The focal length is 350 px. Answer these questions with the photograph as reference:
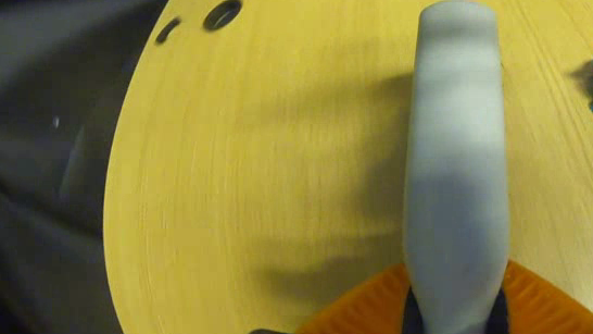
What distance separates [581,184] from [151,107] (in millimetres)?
395

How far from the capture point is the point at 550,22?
177 millimetres

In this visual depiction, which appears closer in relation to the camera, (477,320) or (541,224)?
(477,320)

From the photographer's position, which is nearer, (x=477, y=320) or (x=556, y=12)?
(x=477, y=320)

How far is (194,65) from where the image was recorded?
1.139 feet

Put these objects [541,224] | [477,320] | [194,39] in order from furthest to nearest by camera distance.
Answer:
[194,39] > [541,224] > [477,320]

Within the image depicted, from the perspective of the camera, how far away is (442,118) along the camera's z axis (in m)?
0.113

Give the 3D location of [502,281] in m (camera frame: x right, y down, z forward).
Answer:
(0.065, 0.049, 0.100)

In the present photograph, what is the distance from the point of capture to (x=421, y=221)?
0.358 ft

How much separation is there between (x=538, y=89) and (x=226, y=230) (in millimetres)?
247

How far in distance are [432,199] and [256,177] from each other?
6.58 inches

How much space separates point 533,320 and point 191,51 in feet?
1.278

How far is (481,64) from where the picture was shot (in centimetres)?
11.3

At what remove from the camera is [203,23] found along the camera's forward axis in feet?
1.229

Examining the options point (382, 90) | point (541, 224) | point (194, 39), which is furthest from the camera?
point (194, 39)

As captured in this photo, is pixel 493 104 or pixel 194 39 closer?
pixel 493 104

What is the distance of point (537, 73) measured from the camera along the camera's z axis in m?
0.174

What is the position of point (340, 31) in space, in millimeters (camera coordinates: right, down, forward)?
(31, -125, 266)

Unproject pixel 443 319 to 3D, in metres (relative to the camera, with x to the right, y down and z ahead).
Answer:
(0.041, 0.060, 0.099)

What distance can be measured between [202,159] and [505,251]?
0.246 meters

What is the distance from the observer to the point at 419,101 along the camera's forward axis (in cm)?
12.2

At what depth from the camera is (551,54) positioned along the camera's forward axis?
0.171m

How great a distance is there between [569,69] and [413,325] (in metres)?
0.200
